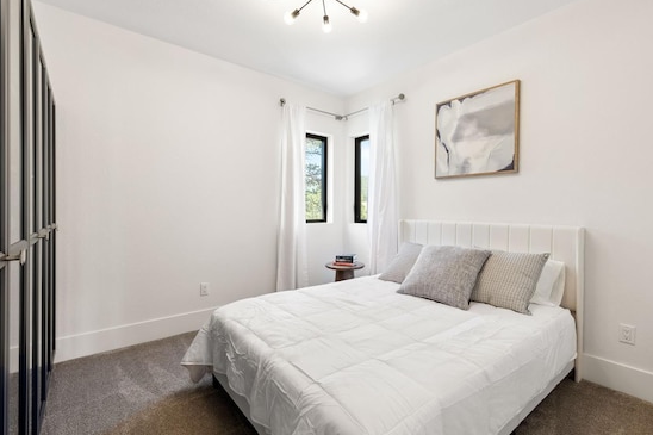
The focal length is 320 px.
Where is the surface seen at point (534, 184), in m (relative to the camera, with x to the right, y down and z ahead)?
(1.57, -0.25, 2.35)

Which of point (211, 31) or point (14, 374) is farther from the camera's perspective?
point (211, 31)

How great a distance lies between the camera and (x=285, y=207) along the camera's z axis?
3529mm

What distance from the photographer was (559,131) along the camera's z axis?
7.26ft

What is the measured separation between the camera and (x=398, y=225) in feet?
10.8

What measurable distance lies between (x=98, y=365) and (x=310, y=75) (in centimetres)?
317

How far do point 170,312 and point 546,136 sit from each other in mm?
3409

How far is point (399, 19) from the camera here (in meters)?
2.38

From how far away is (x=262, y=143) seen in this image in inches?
136

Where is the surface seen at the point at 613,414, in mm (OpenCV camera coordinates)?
(1617, 1105, 1753)

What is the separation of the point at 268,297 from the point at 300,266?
137 cm

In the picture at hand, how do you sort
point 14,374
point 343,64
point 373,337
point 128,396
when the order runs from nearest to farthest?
point 14,374, point 373,337, point 128,396, point 343,64

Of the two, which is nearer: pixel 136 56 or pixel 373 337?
pixel 373 337

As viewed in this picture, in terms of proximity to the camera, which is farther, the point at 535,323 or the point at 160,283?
the point at 160,283

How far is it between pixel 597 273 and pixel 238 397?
92.7 inches

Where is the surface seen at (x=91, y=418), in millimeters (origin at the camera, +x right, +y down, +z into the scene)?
(-1265, 1087, 1822)

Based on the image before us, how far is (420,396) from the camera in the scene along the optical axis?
1.10 meters

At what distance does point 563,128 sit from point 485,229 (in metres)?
0.90

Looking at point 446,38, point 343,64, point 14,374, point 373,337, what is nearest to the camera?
point 14,374

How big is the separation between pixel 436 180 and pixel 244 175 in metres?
1.93

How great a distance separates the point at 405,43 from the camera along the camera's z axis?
8.94 feet

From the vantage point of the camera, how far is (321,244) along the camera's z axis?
156 inches

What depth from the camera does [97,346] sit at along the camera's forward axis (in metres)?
2.62
